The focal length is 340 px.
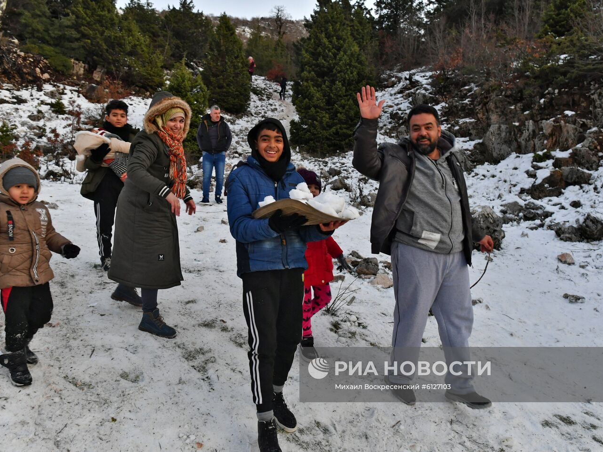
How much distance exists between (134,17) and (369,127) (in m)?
27.1

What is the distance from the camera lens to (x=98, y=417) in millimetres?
2123

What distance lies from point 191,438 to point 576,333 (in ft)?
15.4

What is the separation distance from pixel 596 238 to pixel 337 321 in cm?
573

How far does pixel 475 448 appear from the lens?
7.66ft

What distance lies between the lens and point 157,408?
2273mm

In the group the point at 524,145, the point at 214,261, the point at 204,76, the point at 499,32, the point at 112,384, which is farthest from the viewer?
the point at 204,76

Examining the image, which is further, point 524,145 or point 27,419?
point 524,145

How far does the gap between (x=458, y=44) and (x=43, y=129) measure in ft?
64.3

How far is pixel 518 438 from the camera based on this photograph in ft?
7.97

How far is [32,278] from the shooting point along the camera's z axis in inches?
91.7

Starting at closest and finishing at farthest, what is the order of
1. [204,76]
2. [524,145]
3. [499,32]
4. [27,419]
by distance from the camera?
1. [27,419]
2. [524,145]
3. [499,32]
4. [204,76]

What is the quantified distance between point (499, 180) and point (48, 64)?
19219 mm

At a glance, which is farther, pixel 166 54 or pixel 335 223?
pixel 166 54

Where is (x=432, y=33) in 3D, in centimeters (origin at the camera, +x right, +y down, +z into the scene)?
(854, -1256, 2216)

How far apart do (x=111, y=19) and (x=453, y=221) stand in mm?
20448

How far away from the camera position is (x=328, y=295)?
332 centimetres

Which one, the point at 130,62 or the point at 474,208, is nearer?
the point at 474,208

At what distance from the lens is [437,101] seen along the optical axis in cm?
1499

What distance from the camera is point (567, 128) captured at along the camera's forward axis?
29.3ft

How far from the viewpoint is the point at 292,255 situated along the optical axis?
2.15 metres

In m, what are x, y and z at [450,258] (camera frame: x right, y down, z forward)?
(1.13, 0.25, 2.58)

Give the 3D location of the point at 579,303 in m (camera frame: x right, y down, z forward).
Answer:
(4.04, 1.12, 4.96)
